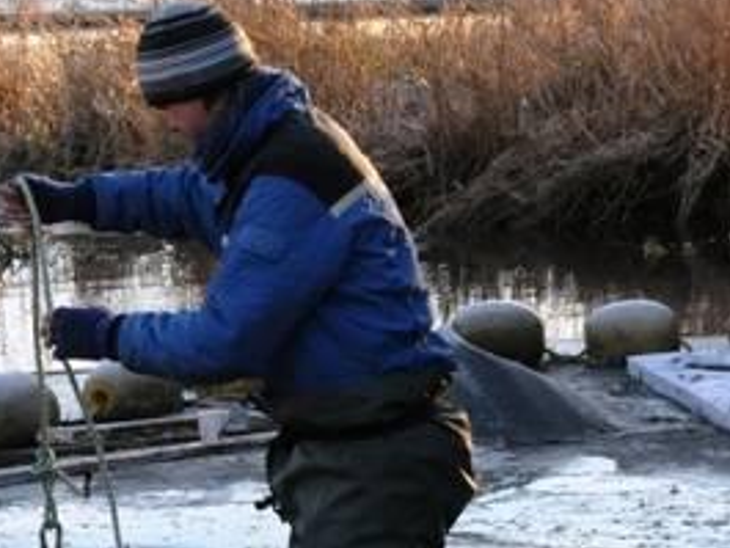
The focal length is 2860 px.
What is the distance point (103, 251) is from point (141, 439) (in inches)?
227

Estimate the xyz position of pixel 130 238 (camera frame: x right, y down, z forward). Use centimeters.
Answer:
(-135, -21, 1645)

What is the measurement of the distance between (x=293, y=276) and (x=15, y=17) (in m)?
14.0

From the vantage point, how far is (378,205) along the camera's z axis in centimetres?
673

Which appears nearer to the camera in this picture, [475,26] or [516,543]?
[516,543]

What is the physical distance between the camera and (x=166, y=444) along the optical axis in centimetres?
1024

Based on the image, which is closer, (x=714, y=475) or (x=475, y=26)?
(x=714, y=475)

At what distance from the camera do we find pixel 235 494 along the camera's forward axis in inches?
375

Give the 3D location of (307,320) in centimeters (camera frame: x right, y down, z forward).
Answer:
(-14, 11, 679)

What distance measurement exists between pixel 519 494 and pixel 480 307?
2.22 meters

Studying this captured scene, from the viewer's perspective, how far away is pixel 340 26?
692 inches

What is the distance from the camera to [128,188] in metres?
7.31

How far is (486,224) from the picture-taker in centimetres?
1603

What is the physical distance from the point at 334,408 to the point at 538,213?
9.21 metres

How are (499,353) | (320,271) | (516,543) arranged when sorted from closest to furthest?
(320,271) < (516,543) < (499,353)

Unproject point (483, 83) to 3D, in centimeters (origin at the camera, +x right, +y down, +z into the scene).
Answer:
(67, -108, 1629)

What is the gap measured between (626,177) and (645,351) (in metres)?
4.47

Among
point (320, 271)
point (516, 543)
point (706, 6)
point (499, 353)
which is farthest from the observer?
point (706, 6)

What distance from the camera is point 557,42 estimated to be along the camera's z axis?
16.2m

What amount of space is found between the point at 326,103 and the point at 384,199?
1011cm

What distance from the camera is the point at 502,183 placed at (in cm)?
1594

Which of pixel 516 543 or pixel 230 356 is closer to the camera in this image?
pixel 230 356

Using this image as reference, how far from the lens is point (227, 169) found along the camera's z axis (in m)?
6.79
